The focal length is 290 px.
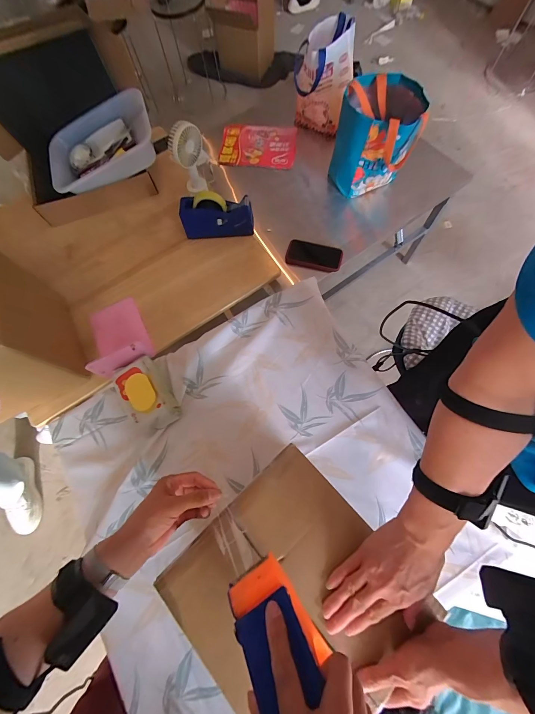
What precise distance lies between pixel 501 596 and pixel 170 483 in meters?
0.394

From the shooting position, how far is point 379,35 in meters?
1.797

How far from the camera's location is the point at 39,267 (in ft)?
2.887

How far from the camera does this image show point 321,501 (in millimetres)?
404

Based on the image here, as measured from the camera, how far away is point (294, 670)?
0.242 m

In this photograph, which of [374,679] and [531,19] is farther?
[531,19]

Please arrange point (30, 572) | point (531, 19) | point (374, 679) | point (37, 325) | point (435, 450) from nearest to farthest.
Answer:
1. point (435, 450)
2. point (374, 679)
3. point (37, 325)
4. point (30, 572)
5. point (531, 19)

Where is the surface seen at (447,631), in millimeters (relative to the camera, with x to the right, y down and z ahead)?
(200, 306, 327)

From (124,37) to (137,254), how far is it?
1535 mm

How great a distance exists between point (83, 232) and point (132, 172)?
0.234m

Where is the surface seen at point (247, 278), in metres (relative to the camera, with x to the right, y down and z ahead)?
(-0.060, -0.230, 0.864)

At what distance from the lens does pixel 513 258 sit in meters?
1.299

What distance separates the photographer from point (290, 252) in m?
0.881

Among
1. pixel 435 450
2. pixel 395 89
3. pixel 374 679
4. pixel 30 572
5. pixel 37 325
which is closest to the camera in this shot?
pixel 435 450

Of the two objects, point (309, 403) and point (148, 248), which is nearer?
point (309, 403)

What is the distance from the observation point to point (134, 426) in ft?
2.314

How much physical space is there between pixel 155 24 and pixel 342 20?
4.097 ft

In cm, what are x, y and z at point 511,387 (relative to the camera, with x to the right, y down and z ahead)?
(19.7, 2.5, 23.7)

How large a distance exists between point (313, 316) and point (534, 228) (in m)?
1.301

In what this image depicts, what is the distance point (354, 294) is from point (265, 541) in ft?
3.708

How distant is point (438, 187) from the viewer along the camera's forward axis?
3.052 feet

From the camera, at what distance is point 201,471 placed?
2.217 ft

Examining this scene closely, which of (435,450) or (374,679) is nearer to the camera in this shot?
(435,450)
